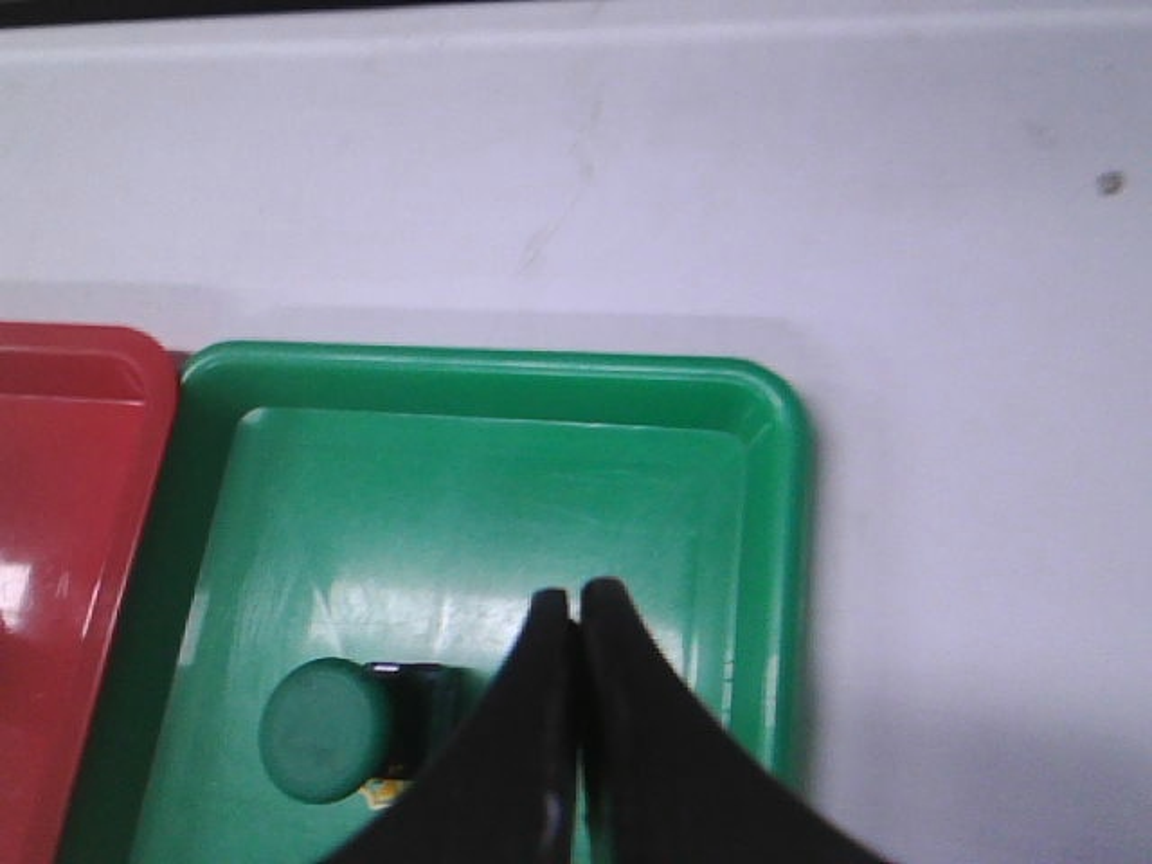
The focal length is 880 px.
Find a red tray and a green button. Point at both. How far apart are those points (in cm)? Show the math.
Red tray: at (85, 391), depth: about 38.8 cm
Green button: at (326, 724), depth: about 24.8 cm
Difference across the image: about 17.2 cm
Depth difference = 38.8 - 24.8 = 14.0 cm
Distance = sqrt(difference across the image^2 + depth difference^2) = sqrt(17.2^2 + 14.0^2) = 22.2 cm
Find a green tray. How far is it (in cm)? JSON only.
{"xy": [366, 504], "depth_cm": 35.4}
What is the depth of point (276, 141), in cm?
42.1
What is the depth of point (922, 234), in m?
0.343
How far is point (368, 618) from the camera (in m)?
0.339
